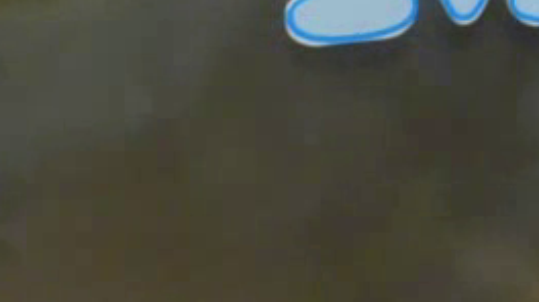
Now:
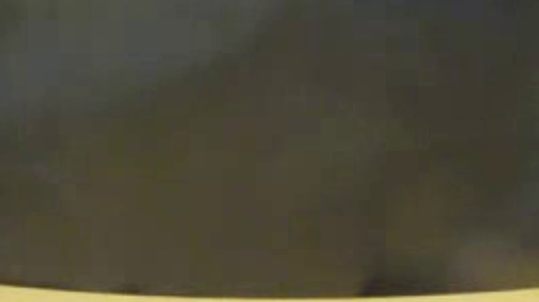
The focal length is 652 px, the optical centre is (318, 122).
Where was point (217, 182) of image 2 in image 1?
[170, 237]
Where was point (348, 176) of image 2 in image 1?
[297, 228]
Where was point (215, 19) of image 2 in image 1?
[162, 80]
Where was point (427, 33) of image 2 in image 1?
[371, 90]
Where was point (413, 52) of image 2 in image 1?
[357, 108]
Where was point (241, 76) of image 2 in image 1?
[190, 135]
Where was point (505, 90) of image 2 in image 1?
[448, 142]
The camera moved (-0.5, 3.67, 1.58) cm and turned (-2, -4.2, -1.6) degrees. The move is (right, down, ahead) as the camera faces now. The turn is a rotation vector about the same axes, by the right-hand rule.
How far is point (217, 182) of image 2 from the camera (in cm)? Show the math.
Match in image 1: (170, 237)
Lens distortion: too large to triangulate
Depth by eye: about 61.1 cm
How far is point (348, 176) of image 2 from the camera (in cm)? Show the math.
Match in image 1: (297, 228)
Lens distortion: too large to triangulate
Depth by eye: about 60.7 cm
